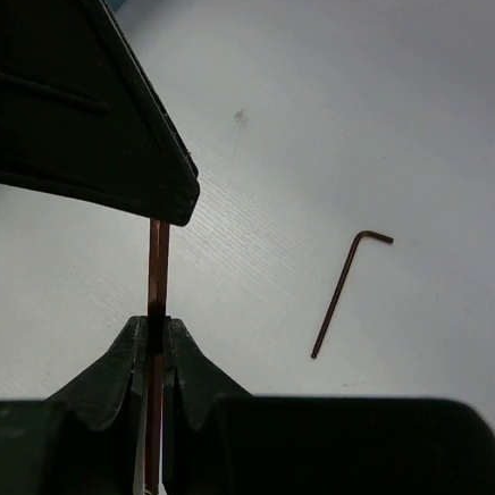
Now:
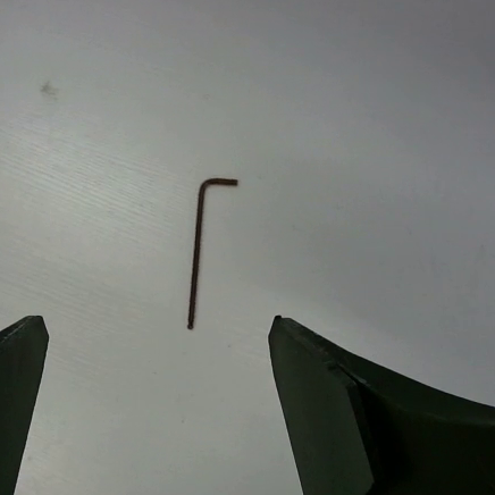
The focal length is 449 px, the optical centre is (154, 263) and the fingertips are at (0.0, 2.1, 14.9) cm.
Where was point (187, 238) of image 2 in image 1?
[332, 277]
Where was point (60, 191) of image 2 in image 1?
[229, 204]
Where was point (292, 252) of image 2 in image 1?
[427, 318]
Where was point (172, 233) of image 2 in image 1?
[319, 268]
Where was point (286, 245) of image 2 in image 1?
[424, 310]
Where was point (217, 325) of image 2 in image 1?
[338, 362]
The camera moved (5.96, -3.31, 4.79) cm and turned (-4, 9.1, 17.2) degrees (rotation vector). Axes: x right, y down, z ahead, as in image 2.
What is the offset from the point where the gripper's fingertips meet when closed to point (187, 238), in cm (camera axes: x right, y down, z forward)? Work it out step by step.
Same point in image 1: (332, 277)
Lens distortion: small
With the camera's turn undone = (332, 277) rotated by (4, -9.1, -17.2) degrees = (247, 205)
Shift in x = 247 − 187 = 60 px
Pixels from centre = 247 − 154 = 93 px
Depth = (focal length × move right − pixels from centre × move ahead) / shift = (449 × 5.96 − 93 × 4.79) / 60 = (2676.04 − 445.47) / 60 = 2230.57 / 60 = 37.2 cm
Right of the camera = (x − centre x) × depth / focal length = (187 − 154) × 37.2 / 449 = 2.7 cm
Down from the camera = (y − centre y) × depth / focal length = (238 − 263) × 37.2 / 449 = -2.1 cm
From the fingertips = (right, down, depth) − fingertips = (2.7, -2.1, 37.2) − (0.0, 2.1, 14.9) = (2.7, -4.2, 22.3) cm
Between the fingers? no
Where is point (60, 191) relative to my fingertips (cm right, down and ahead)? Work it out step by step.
Same point in image 1: (229, 204)
Lens distortion: small
With the camera's turn undone = (229, 204) rotated by (4, -9.1, -17.2) degrees = (133, 164)
Shift in x = 133 − 60 = 73 px
Pixels from centre = 133 − 154 = -21 px
Depth = (focal length × move right − pixels from centre × move ahead) / shift = (449 × 5.96 − (-21) × 4.79) / 73 = (2676.04 − (-100.59)) / 73 = 2776.63 / 73 = 38.0 cm
Right of the camera = (x − centre x) × depth / focal length = (60 − 154) × 38.0 / 449 = -8.0 cm
Down from the camera = (y − centre y) × depth / focal length = (191 − 263) × 38.0 / 449 = -6.1 cm
From the fingertips = (right, down, depth) − fingertips = (-8.0, -6.1, 38.0) − (0.0, 2.1, 14.9) = (-8.0, -8.2, 23.1) cm
Between the fingers? no
